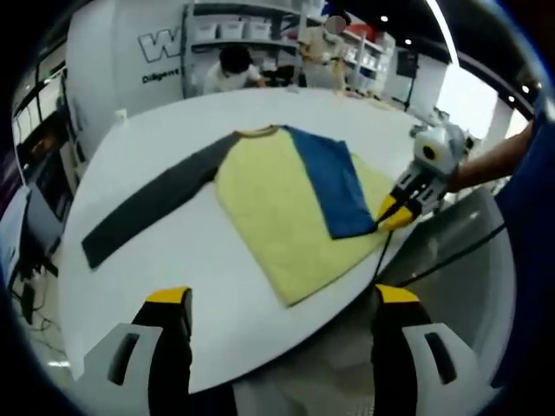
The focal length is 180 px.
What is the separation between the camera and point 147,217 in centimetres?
25.0

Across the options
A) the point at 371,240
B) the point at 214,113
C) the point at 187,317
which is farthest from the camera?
the point at 214,113

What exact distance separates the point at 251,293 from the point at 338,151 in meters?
0.38

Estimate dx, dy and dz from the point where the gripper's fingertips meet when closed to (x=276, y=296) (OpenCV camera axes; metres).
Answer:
(-0.004, 0.051, 0.074)

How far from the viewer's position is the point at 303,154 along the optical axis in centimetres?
42.1

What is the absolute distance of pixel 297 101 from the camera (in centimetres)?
84.5

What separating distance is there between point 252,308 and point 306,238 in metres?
0.12

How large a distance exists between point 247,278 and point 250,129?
0.45 m

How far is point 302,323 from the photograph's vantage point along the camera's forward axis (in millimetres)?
177

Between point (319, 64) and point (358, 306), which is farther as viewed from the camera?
point (319, 64)

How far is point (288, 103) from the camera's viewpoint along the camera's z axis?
79.2 centimetres

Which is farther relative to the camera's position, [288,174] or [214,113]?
[214,113]

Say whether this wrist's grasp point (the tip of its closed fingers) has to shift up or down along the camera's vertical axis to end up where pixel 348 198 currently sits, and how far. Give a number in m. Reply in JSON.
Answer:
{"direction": "up", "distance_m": 0.069}

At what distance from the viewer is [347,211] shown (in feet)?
1.00

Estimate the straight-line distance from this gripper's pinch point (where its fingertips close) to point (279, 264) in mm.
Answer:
105

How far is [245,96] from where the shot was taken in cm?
86.2

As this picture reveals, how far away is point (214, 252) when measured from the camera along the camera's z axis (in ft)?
0.75

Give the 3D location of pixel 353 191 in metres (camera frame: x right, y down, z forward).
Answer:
(0.140, -0.036, 0.344)

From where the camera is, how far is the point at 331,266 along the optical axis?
231 millimetres

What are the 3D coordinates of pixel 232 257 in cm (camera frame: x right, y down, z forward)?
(-6.4, 6.3, 22.8)

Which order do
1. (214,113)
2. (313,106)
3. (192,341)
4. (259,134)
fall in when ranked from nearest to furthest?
(192,341)
(259,134)
(214,113)
(313,106)

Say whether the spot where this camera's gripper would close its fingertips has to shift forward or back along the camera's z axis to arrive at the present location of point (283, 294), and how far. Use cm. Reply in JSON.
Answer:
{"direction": "forward", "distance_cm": 7.7}

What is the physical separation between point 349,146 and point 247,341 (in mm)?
524

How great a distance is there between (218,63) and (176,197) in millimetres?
1290

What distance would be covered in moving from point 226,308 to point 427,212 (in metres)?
0.30

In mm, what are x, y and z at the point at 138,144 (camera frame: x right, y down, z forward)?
(-470, -212, 440)

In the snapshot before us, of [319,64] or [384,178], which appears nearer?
[384,178]
